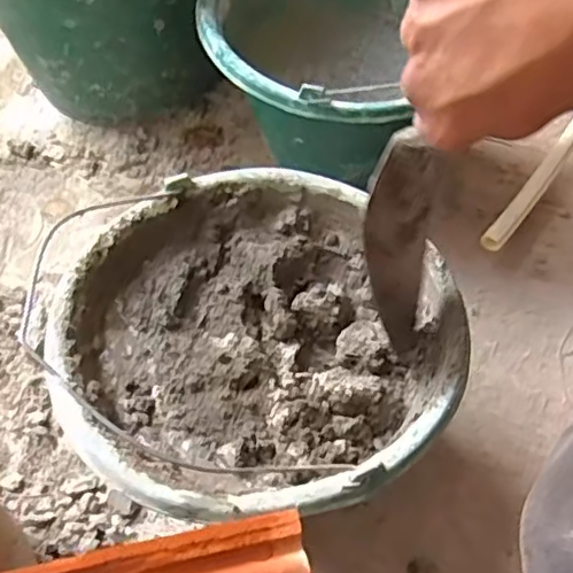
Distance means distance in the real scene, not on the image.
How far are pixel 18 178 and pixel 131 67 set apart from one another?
172 millimetres

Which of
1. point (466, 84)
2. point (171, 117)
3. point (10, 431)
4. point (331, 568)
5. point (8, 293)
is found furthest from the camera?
point (171, 117)

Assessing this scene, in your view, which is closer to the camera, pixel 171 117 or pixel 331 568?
pixel 331 568

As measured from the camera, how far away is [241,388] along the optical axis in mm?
463

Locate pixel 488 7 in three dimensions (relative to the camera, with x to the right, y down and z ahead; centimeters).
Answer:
(8.0, -10.8, 27.2)

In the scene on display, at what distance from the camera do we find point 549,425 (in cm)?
60.1

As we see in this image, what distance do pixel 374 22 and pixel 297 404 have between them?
46.8 centimetres

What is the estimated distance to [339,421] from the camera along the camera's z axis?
464 millimetres

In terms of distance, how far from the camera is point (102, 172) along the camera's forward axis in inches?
30.60

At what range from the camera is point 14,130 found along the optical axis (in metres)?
0.82

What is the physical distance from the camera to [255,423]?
1.476 feet

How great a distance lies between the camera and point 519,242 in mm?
717

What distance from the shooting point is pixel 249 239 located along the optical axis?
0.54 meters

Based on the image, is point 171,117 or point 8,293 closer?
point 8,293

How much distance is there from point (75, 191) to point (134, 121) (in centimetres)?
11.2

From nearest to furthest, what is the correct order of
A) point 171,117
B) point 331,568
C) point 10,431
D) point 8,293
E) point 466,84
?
point 466,84 → point 331,568 → point 10,431 → point 8,293 → point 171,117

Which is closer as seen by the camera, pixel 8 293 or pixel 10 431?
pixel 10 431

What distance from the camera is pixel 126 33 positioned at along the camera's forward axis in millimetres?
712

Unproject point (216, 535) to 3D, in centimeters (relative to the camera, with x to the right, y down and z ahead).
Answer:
(-2.5, 9.3, 25.1)

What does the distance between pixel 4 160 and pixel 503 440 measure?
601mm

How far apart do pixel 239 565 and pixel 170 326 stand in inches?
10.71

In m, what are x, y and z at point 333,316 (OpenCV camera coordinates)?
(0.036, 0.023, 0.508)

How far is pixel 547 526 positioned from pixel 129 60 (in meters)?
0.66
